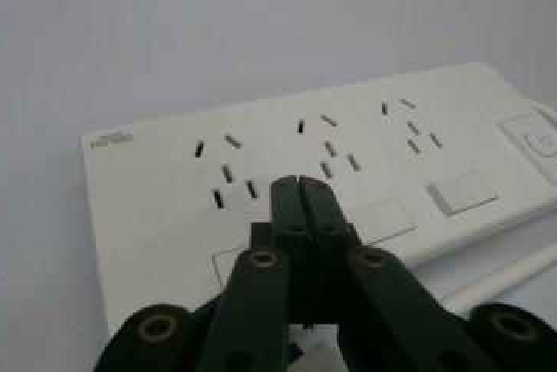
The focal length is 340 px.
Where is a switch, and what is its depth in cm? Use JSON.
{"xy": [461, 191], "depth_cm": 13.3}
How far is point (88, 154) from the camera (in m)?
0.123
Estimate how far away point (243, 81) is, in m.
0.191
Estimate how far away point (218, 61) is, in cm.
19.8
